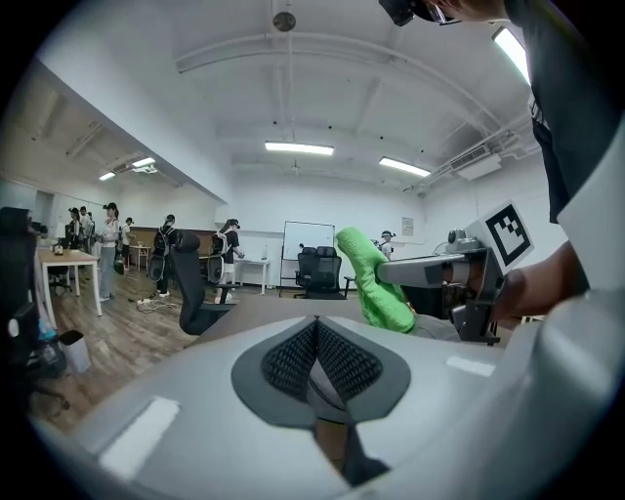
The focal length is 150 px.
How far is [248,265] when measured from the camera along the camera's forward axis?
11.738 ft

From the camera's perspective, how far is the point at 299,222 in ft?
11.046

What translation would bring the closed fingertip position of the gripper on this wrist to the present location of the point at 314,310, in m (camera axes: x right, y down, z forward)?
(-0.008, 0.278, 0.609)

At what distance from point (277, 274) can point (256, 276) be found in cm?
57.3

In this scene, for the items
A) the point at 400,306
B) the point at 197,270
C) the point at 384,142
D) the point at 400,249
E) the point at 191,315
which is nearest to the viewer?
the point at 400,306

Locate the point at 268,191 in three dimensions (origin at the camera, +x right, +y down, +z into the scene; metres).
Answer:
(-1.207, -1.387, 3.578)

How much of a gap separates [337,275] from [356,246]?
210.3 centimetres

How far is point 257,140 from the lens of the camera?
2.528 meters

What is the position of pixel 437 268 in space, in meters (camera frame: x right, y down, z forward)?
(0.127, 0.023, 0.125)

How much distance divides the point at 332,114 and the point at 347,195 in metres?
2.038

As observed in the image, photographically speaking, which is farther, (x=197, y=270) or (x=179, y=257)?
(x=197, y=270)

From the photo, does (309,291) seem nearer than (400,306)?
No

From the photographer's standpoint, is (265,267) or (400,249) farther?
(400,249)

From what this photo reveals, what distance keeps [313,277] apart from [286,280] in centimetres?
161.2

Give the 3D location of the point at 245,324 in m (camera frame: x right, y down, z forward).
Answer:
(-0.267, 0.306, 0.498)

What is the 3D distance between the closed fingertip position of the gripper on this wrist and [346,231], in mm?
108

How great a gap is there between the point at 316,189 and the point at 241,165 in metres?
2.022

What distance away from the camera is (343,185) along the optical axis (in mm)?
3772

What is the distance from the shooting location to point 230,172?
316.1cm

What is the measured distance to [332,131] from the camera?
241.2 cm

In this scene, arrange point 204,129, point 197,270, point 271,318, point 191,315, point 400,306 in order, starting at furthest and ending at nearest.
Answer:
point 204,129 > point 197,270 > point 191,315 > point 271,318 > point 400,306

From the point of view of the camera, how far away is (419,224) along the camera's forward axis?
3.976 m

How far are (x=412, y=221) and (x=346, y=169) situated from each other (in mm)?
2511

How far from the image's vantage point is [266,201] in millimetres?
3571

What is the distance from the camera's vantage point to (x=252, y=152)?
295.6cm

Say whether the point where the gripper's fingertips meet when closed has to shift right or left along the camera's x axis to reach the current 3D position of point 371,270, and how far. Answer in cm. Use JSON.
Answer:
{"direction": "right", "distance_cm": 6.2}

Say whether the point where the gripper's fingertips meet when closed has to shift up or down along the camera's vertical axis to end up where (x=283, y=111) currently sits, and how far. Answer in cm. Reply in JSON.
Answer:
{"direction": "up", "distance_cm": 236.1}
